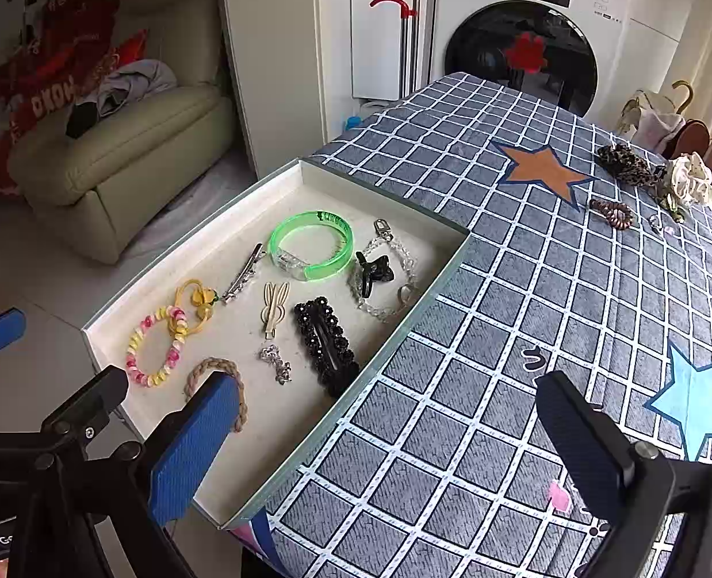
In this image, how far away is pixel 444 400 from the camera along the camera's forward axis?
0.238 meters

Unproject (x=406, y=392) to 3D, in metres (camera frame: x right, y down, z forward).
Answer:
(0.035, 0.074, 0.243)

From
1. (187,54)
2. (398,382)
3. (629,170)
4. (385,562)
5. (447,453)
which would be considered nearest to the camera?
(385,562)

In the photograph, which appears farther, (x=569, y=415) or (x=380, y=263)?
(x=380, y=263)

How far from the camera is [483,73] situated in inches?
35.05

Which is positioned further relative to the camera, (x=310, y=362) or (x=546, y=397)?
(x=310, y=362)

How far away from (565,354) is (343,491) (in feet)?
0.660

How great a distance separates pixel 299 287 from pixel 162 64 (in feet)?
3.285

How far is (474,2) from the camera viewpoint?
2.374 ft

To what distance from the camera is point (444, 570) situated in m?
0.165

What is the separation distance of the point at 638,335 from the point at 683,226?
10.20 inches

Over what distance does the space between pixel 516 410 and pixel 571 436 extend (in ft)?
0.570

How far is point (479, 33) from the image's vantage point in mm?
793

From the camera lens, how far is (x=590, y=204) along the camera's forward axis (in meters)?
0.360

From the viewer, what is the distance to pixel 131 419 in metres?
0.204

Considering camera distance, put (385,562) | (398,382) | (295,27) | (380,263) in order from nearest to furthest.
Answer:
1. (385,562)
2. (398,382)
3. (380,263)
4. (295,27)

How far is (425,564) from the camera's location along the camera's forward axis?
169 millimetres

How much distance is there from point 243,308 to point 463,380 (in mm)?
185

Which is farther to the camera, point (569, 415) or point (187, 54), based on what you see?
point (187, 54)

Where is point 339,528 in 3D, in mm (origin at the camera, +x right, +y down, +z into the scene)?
(-14, 152, 187)

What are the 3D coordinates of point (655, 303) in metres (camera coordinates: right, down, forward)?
(0.308, 0.019, 0.269)

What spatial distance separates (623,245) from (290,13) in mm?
857

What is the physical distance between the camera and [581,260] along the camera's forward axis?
0.307 metres
